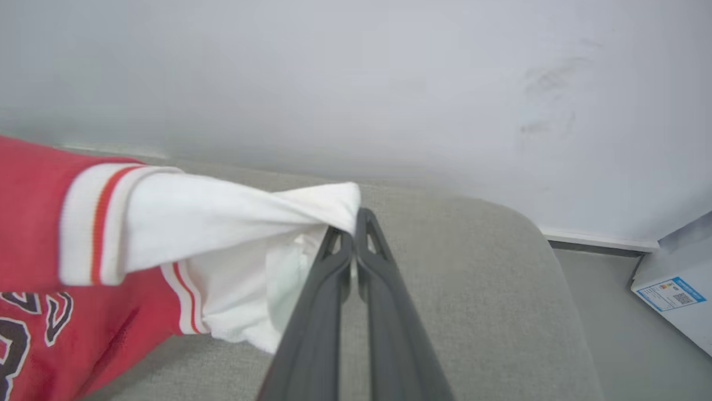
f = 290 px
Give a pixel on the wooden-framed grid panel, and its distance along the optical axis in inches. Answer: I can't answer that: there isn't a wooden-framed grid panel in the photo.
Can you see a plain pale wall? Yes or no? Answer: yes
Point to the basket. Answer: I don't see any basket in this image.
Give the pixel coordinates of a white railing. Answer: I can't see the white railing here.
